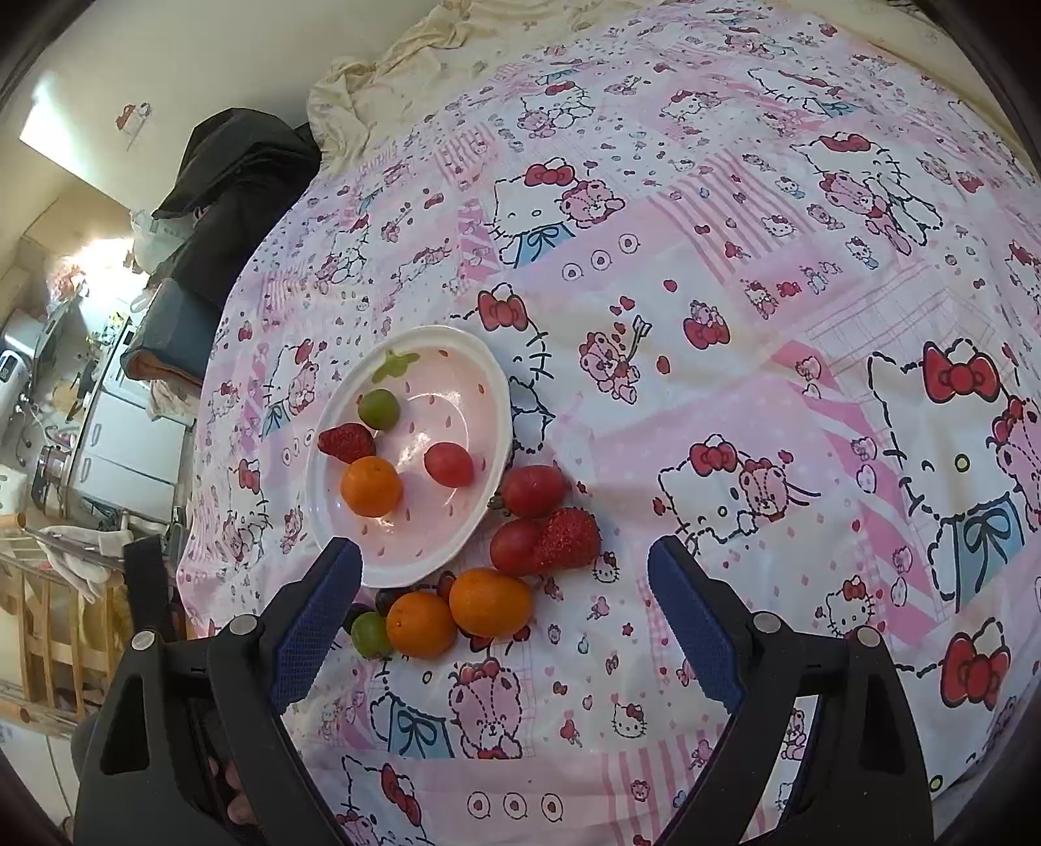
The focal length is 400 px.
Query: How do I get the green fruit at (377, 409) to the location of the strawberry at (349, 442)? Answer in camera directions: left/right, up/down, forward/back.
Options: 0.021 m left / 0.026 m up / 0.009 m back | 0.021 m right / 0.026 m down / 0.009 m back | 0.021 m left / 0.026 m down / 0.009 m back | 0.021 m right / 0.026 m up / 0.009 m back
Result: 0.021 m left / 0.026 m down / 0.009 m back
Query: I'm curious, is the red tomato at (449, 465) wider than 0.071 m?
Options: No | Yes
Result: No
Query: Looking through the camera, how would the strawberry at (349, 442) have to move, left/right, up/down and forward/back, to end up at the plate at (446, 380)?
Options: 0.079 m right / 0.048 m down / 0.003 m forward | 0.079 m left / 0.048 m up / 0.003 m forward | 0.079 m left / 0.048 m down / 0.003 m forward | 0.079 m right / 0.048 m up / 0.003 m forward
Result: 0.079 m right / 0.048 m up / 0.003 m forward
